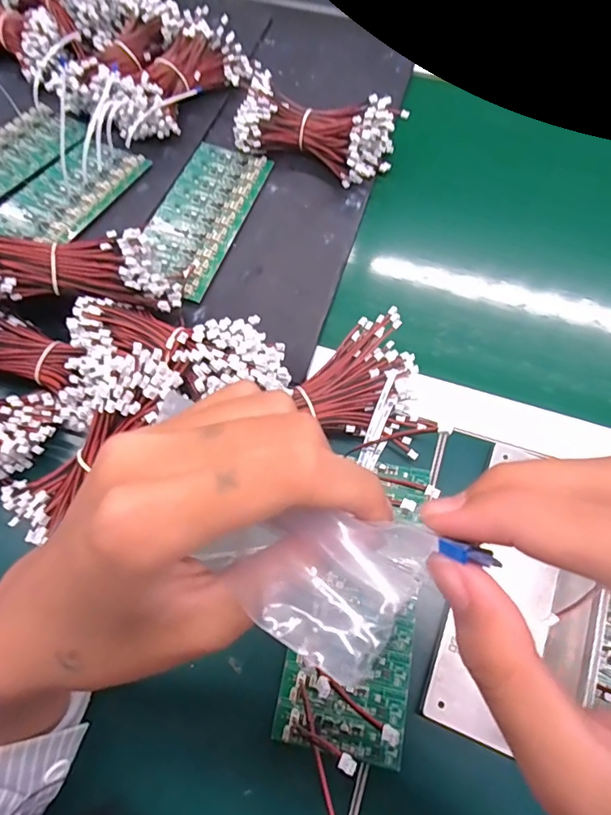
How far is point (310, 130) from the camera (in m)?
0.463
